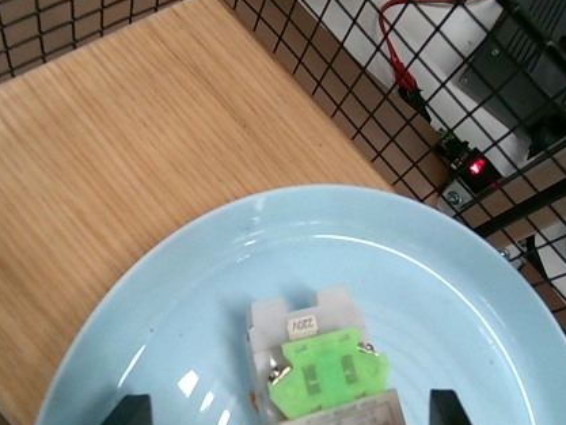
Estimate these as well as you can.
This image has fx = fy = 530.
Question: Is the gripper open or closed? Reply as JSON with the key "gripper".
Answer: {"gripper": "open"}

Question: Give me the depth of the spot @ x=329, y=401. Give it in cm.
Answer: 14.7 cm

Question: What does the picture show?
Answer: A light-blue plate on a wooden surface holds a green and whitish plastic part marked 220V, with black wire mesh and some electronics behind it.

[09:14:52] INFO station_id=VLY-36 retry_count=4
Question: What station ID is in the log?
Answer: The station ID is VLY-36.

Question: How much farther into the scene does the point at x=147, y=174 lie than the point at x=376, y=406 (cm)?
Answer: 4.2 cm

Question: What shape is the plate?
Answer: The plate is round.

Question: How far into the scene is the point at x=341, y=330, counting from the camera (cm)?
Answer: 15.6 cm

